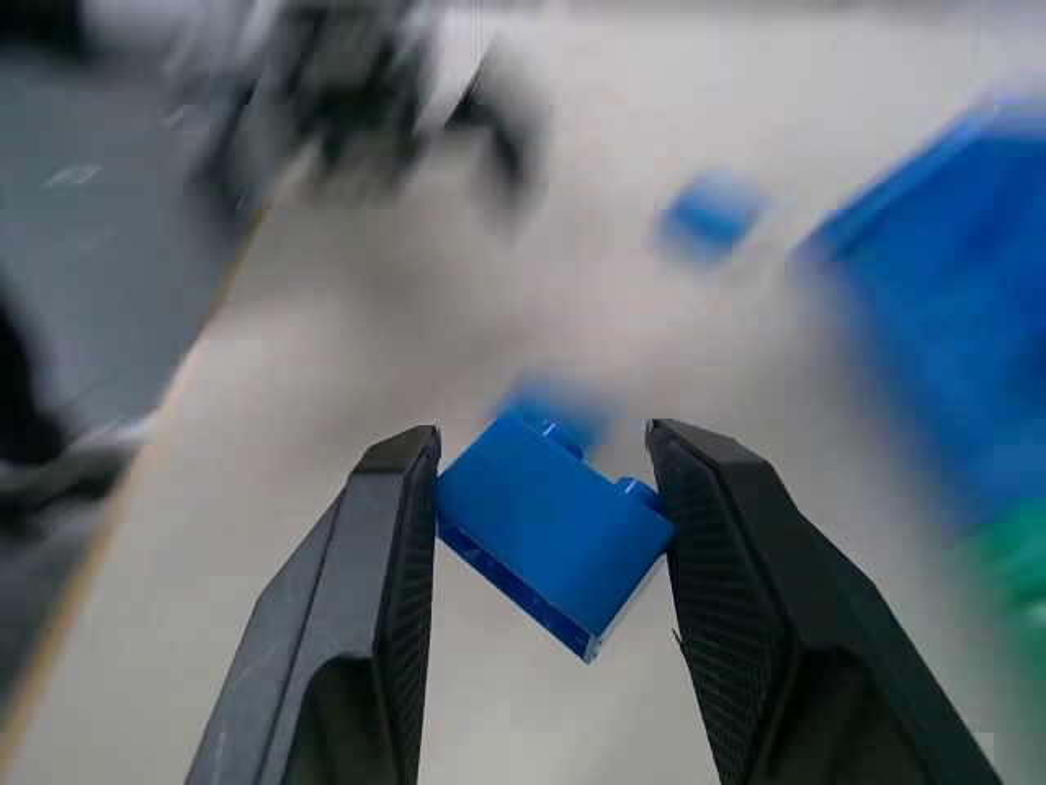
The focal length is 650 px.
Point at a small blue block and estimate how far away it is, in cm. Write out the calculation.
Pixel: (716, 208)
Opposite edges: (683, 191), (743, 236)
Size in the image = √((743 - 683)² + (236 - 191)²) = 75 px
Real size ≈ 3.3 cm
Distance = focal length × real size / size in the image = 650 × 3.3 / 75 = 28.6 cm
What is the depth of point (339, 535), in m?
0.070
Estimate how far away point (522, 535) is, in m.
0.090
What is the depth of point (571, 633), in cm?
8.8
